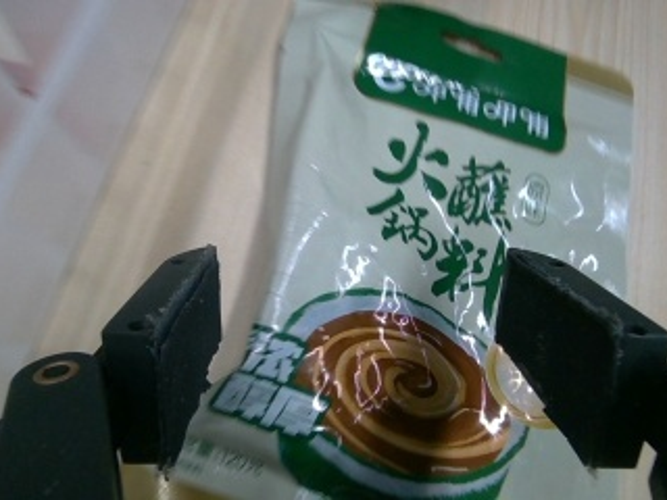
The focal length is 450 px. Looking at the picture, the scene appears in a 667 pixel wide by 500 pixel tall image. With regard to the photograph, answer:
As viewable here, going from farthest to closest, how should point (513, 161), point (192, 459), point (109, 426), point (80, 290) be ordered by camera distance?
point (513, 161) > point (80, 290) > point (192, 459) > point (109, 426)

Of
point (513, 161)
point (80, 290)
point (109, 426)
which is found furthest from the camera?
point (513, 161)

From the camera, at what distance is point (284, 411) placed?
0.106 meters

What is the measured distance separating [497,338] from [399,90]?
0.091 metres

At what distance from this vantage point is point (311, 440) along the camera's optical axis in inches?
4.14

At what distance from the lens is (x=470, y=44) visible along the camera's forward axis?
0.542 feet

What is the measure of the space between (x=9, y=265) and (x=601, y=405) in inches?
5.68

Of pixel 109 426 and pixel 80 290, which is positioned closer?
pixel 109 426

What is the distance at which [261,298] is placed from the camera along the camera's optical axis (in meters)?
0.125

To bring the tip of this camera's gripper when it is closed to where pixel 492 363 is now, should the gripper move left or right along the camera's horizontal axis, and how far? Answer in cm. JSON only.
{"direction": "right", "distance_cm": 3.6}

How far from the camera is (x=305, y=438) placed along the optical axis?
0.344 feet

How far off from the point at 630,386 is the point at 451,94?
114 millimetres

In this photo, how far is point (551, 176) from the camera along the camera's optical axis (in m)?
0.150

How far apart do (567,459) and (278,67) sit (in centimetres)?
14.9

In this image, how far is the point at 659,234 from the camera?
0.153m

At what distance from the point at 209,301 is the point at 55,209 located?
0.238 feet

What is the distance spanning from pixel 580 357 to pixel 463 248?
0.061m

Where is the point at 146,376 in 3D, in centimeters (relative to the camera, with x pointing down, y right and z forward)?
(1.8, -2.7, 6.4)

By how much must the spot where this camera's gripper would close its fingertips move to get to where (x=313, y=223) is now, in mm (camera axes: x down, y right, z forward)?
(-15, -12, 15)

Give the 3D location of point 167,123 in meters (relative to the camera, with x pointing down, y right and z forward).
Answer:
(-0.042, -0.055, 0.147)

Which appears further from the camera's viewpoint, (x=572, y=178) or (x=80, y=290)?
(x=572, y=178)

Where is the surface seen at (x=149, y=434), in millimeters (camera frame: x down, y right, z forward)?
(27, -27, 66)

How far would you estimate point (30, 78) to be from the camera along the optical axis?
0.482ft

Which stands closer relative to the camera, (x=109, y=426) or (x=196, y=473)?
(x=109, y=426)

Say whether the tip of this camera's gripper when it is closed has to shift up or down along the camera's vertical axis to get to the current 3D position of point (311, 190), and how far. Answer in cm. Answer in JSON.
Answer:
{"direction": "up", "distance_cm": 2.5}

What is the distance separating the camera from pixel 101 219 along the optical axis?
0.439ft

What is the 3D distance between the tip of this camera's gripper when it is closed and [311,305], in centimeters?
1.5
